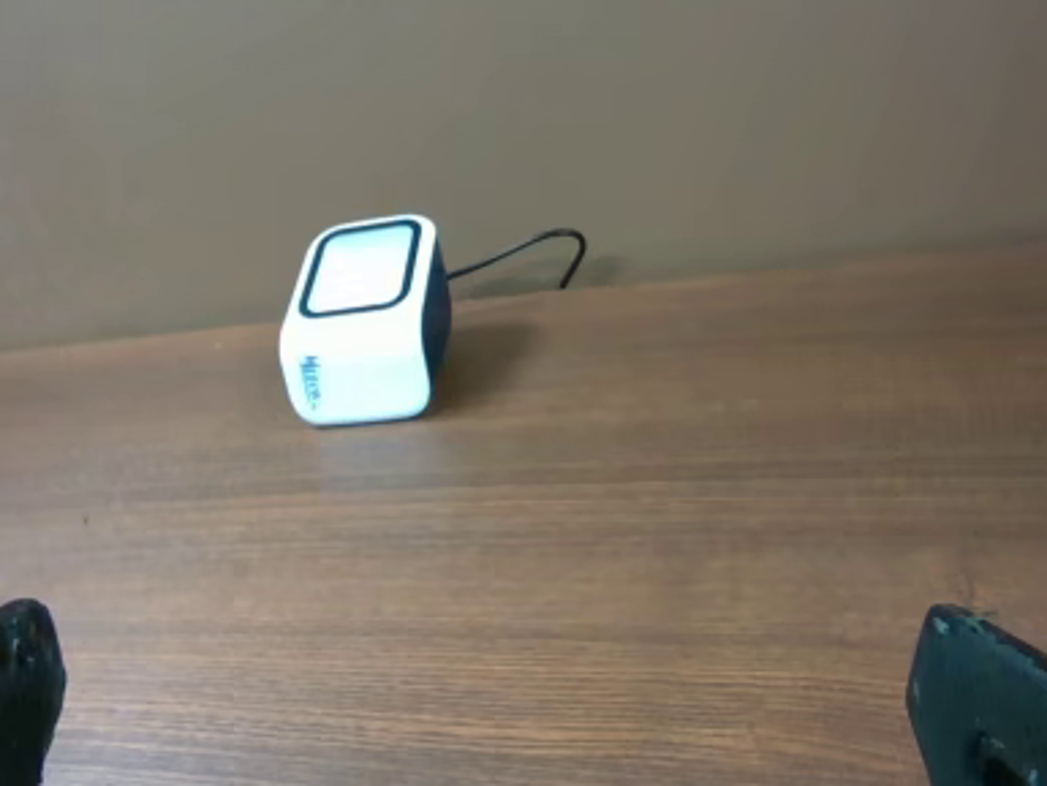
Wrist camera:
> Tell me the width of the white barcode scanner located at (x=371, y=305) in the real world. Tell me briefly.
3.9in wide.
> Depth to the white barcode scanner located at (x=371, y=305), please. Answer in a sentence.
The depth is 20.6in.
